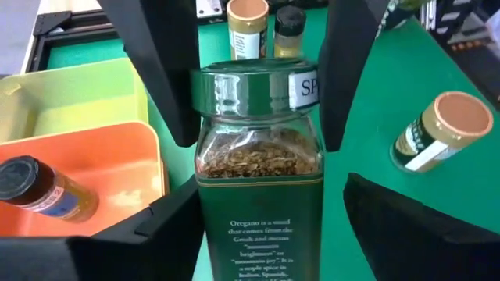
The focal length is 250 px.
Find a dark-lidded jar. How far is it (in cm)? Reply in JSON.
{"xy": [259, 156], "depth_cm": 7.6}
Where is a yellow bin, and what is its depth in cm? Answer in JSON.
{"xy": [89, 96], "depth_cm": 39.7}
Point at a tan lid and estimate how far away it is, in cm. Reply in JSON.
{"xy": [464, 114], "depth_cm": 26.6}
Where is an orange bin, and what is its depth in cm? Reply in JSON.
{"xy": [106, 156], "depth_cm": 33.3}
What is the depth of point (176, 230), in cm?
7.1
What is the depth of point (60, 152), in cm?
30.7
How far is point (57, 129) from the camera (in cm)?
38.2
